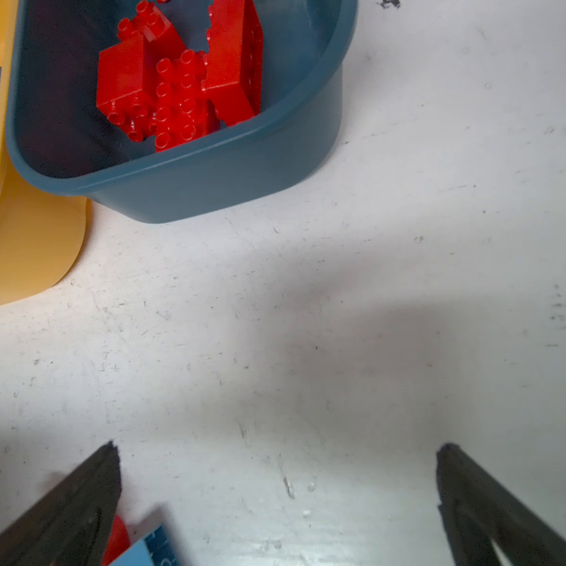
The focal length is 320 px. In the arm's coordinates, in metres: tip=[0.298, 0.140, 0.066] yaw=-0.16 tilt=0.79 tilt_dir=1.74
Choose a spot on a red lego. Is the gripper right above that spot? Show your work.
Red lego: pixel (231, 85)
Going straight down, the gripper lands at: (313, 429)
Offset right in the image ≈ -0.030 m
Offset up in the image ≈ 0.153 m
Image right, in the arm's axes = (cos(yaw), sin(yaw)) = (cos(-0.16), sin(-0.16)) = (0.987, -0.159)
Image up, in the arm's axes = (-sin(yaw), cos(yaw)) = (0.159, 0.987)
Move = offset right · image right + offset up · image up = -0.030 · (0.987, -0.159) + 0.153 · (0.159, 0.987) = (-0.005, 0.156) m
Target = tip + move = (0.298, 0.140) + (-0.005, 0.156) = (0.293, 0.296) m
Length of the move = √((-0.005)² + 0.156²) = 0.156 m
Lined up (within 0.02 m)? 0.156 ≥ 0.02, so no
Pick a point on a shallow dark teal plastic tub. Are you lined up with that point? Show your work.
Shallow dark teal plastic tub: pixel (74, 156)
Going straight down, the gripper lands at: (313, 429)
Offset right in the image ≈ -0.120 m
Offset up in the image ≈ 0.130 m
Image right, in the arm's axes = (cos(yaw), sin(yaw)) = (cos(-0.16), sin(-0.16)) = (0.987, -0.159)
Image up, in the arm's axes = (-sin(yaw), cos(yaw)) = (0.159, 0.987)
Move = offset right · image right + offset up · image up = -0.120 · (0.987, -0.159) + 0.130 · (0.159, 0.987) = (-0.098, 0.147) m
Target = tip + move = (0.298, 0.140) + (-0.098, 0.147) = (0.200, 0.287) m
Length of the move = √((-0.098)² + 0.147²) = 0.177 m
Lined up (within 0.02 m)? 0.177 ≥ 0.02, so no
